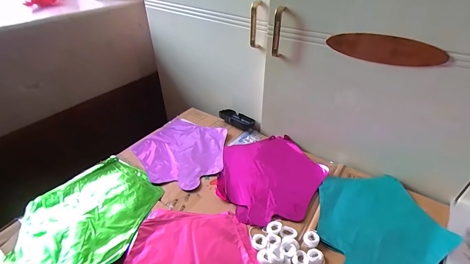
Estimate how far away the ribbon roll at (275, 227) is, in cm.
46.4
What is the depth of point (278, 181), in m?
0.568
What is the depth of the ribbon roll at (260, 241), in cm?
44.2
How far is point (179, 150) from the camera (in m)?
0.639
